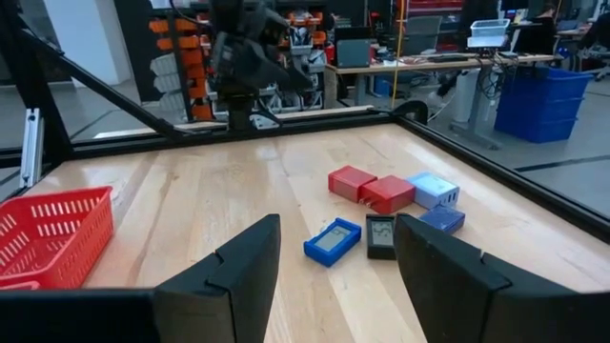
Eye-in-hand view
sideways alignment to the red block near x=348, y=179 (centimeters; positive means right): 4.7
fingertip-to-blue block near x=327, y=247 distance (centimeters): 22.2
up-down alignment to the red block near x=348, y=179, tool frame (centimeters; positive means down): 10.4
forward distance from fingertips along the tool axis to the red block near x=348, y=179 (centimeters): 30.4
